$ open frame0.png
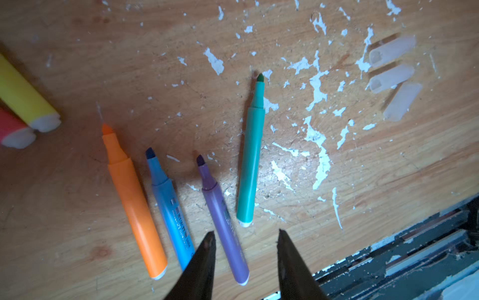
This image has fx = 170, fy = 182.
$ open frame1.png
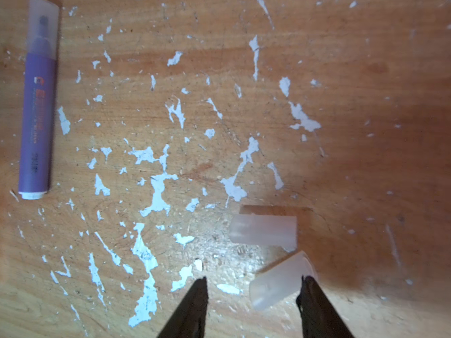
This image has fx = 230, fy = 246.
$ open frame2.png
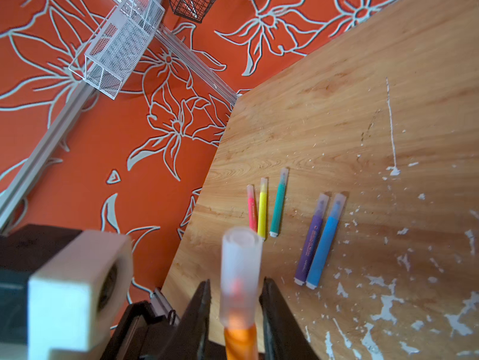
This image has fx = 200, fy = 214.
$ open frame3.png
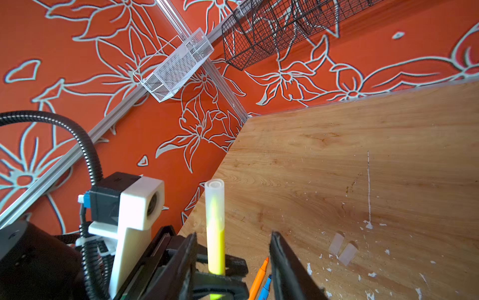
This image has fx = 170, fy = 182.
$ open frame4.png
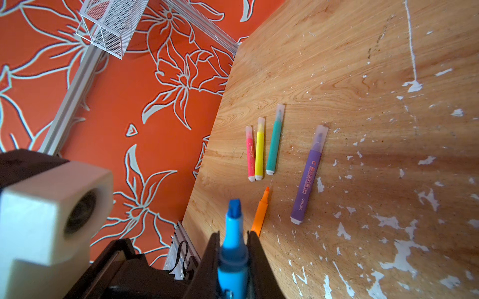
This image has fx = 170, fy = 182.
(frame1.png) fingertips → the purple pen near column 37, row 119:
0.186 metres
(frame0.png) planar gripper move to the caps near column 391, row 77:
Right by 0.144 metres; up by 0.068 metres
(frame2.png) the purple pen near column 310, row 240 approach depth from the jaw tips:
0.170 metres
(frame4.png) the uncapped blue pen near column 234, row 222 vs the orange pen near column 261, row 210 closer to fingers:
The uncapped blue pen
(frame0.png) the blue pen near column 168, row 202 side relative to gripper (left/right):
Left
